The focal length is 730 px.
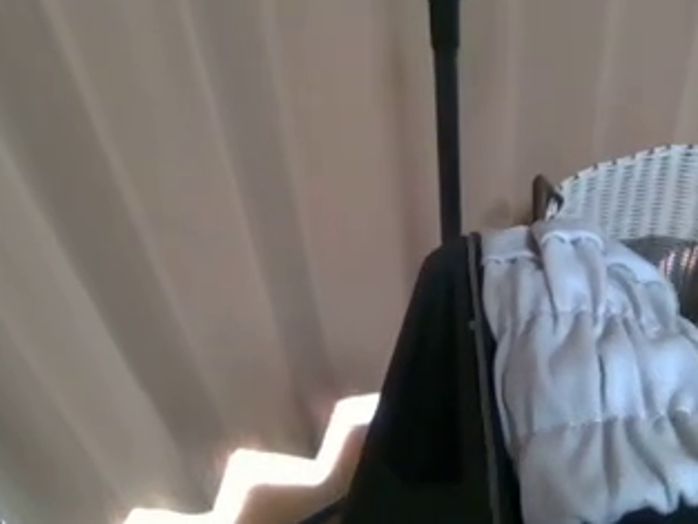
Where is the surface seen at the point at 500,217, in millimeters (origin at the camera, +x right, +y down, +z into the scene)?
(235, -69, 1107)

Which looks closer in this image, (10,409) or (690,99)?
(10,409)

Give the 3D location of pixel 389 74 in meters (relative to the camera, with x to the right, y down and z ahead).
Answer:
(0.052, -0.224, 0.886)

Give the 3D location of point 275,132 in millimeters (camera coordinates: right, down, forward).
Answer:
(-80, -149, 866)

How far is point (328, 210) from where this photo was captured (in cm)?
97.3

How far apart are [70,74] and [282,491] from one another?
2.339 feet

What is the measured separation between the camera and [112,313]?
34.06 inches

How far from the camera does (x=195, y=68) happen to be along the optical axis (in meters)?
0.757

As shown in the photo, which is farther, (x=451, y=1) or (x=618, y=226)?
(x=618, y=226)

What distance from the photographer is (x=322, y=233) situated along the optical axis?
0.988 meters

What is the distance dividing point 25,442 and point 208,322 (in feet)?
0.833

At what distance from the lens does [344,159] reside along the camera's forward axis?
934 mm

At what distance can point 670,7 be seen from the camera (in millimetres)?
1044

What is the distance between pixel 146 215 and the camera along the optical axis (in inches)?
33.59

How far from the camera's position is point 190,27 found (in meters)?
0.732

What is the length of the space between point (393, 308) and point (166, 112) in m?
0.470

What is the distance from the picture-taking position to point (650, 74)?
1.103m

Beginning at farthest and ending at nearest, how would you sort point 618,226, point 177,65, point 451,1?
point 618,226 > point 177,65 > point 451,1

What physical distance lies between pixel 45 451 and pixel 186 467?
0.615 feet

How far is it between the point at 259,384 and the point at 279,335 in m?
0.103

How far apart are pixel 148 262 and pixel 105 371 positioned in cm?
14.2

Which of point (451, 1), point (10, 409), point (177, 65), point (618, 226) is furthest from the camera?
point (618, 226)

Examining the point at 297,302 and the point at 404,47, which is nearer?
the point at 404,47
